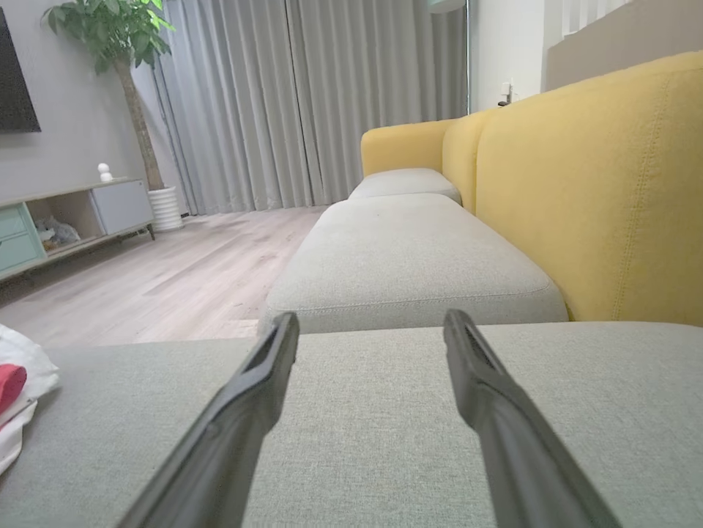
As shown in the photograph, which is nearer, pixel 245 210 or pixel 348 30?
pixel 348 30

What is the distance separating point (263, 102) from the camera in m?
3.541

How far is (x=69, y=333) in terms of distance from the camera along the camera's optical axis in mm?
1448

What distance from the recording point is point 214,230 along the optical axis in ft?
10.009

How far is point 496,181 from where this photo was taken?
116.6cm

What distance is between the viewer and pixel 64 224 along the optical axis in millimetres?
2358

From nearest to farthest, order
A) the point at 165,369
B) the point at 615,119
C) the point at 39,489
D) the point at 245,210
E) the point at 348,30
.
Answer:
1. the point at 39,489
2. the point at 165,369
3. the point at 615,119
4. the point at 348,30
5. the point at 245,210

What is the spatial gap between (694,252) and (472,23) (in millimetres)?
3091

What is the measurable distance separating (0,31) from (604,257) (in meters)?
3.205

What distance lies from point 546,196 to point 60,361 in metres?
0.879

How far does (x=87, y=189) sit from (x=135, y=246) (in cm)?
60.0

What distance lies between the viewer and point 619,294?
0.527 m

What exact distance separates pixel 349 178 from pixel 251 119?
1083 mm

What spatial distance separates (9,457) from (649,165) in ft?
2.489

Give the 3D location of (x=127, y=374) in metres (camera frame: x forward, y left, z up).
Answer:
(0.403, 0.251, -0.124)

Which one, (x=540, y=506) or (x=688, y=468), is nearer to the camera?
(x=540, y=506)

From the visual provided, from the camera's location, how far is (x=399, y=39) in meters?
3.232

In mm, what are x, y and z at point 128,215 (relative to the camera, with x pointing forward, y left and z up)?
(2663, 1595, 340)

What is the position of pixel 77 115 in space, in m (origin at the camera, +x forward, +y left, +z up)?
(2.726, 1.990, 1.076)

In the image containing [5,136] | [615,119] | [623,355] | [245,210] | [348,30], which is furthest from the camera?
[245,210]

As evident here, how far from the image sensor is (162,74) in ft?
11.707

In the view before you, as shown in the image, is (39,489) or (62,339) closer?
(39,489)

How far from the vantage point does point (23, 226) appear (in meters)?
1.951
